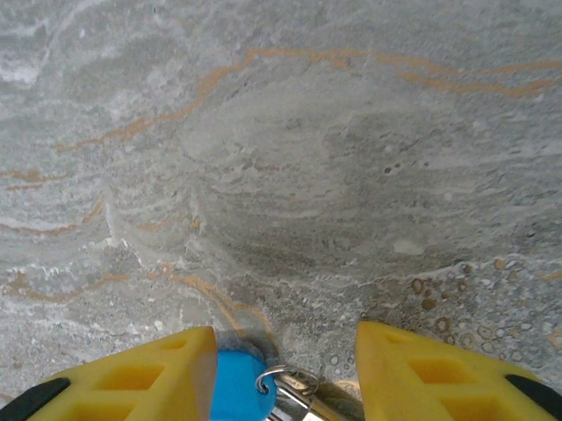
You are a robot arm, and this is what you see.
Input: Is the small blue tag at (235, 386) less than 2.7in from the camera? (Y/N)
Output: N
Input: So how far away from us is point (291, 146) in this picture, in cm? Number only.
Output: 9.2
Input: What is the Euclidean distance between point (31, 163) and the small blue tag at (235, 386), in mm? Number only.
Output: 100
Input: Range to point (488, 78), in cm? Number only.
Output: 7.8
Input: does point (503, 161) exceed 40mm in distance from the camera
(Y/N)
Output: Y
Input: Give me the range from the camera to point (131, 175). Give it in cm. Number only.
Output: 10.6
